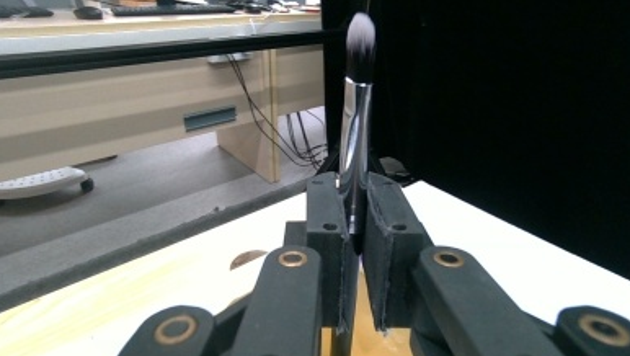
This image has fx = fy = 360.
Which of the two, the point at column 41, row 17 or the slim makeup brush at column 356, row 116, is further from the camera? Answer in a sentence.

When the point at column 41, row 17 and the slim makeup brush at column 356, row 116 are compared by camera distance, the farther is the point at column 41, row 17.

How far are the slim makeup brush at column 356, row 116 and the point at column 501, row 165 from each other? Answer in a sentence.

From the slim makeup brush at column 356, row 116 to the point at column 501, row 165 it is 114.7 cm.

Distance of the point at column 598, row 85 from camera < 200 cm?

Yes

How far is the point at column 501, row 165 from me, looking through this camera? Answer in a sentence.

The photo places the point at column 501, row 165 at a depth of 108.8 cm.

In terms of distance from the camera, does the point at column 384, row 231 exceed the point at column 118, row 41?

No

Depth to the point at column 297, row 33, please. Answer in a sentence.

The point at column 297, row 33 sits 111.1 cm from the camera.

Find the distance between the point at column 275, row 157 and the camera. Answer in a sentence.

The distance from the camera to the point at column 275, row 157 is 165.8 cm.

